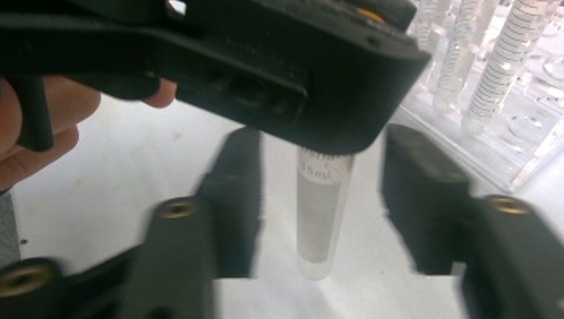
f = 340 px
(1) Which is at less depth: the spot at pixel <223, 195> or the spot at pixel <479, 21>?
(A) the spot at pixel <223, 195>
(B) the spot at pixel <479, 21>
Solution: A
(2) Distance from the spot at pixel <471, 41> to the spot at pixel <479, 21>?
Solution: 0.010 m.
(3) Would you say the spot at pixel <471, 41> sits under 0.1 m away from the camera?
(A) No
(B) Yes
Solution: A
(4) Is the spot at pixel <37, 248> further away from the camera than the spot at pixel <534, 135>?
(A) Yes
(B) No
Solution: A
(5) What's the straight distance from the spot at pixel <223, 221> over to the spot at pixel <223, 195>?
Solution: 0.006 m.
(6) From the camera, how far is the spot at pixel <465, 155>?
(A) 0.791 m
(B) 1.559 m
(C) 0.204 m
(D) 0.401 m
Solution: C
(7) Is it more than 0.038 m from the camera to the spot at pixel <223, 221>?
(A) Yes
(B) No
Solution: A
